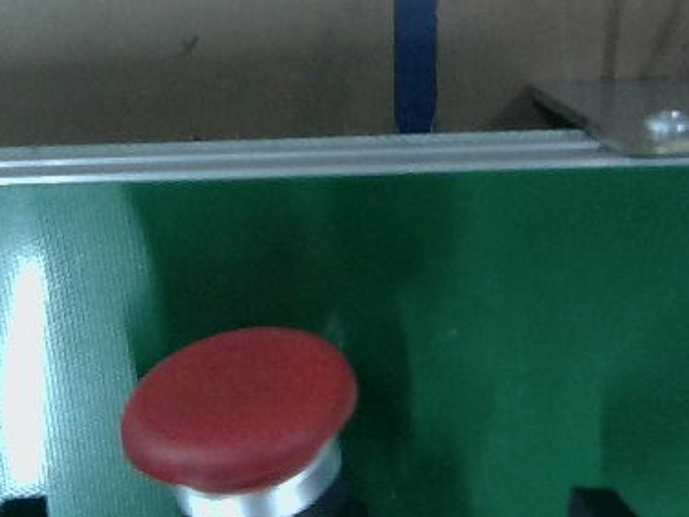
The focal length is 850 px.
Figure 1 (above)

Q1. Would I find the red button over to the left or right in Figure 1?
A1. left

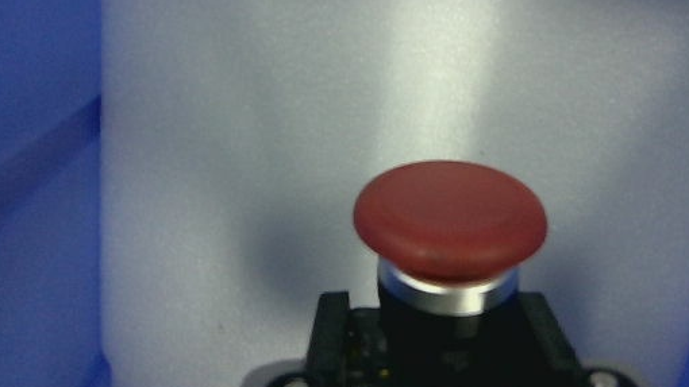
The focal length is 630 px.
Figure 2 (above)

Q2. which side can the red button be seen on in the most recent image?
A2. right

